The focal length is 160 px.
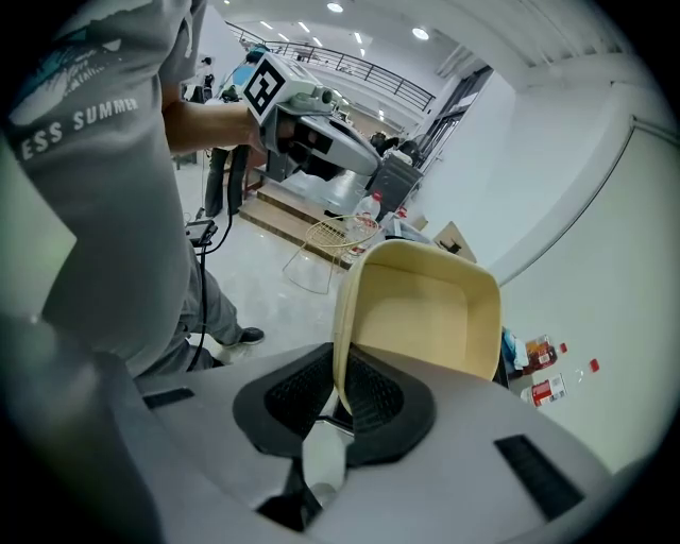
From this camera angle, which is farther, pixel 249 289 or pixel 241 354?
pixel 249 289

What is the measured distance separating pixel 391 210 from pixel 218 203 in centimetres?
203.8

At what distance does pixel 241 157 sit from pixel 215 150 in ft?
0.83

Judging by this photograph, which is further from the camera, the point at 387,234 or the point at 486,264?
the point at 387,234

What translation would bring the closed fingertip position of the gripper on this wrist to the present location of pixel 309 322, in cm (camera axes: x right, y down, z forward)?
(-24.4, 36.2, 115.3)

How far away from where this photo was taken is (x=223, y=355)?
859 millimetres

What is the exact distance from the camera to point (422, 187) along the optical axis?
224.9 centimetres

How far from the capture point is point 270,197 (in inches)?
68.15

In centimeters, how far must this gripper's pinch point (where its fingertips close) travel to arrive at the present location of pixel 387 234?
114.9

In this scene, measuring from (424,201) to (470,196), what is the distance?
91.9cm

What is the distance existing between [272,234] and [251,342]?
1.12m

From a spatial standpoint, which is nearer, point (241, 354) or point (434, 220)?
point (241, 354)

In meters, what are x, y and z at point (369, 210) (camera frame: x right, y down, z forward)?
(0.298, -0.631, 1.604)

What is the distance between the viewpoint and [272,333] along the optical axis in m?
1.09

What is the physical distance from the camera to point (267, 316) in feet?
3.75

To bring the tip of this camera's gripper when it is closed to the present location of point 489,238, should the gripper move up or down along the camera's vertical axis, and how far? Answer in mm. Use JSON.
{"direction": "up", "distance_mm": 272}

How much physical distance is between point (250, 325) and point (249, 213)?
121.2 cm

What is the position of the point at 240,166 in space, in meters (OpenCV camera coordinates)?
(-0.935, -0.985, 1.207)

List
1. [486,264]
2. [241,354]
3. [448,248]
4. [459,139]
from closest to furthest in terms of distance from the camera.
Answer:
[486,264]
[241,354]
[448,248]
[459,139]

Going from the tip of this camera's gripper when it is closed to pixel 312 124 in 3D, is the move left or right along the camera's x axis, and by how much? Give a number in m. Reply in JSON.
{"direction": "left", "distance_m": 0.025}

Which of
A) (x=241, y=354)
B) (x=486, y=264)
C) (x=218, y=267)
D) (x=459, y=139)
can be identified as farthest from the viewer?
(x=459, y=139)

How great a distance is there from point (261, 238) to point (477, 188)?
2.12m

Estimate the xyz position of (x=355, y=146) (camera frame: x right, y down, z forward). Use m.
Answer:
(0.017, -0.147, 0.160)

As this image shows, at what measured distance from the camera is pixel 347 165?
0.579 ft

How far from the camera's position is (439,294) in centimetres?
15.5

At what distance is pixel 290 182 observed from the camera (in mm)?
1971

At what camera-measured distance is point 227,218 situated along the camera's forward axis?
1507 millimetres
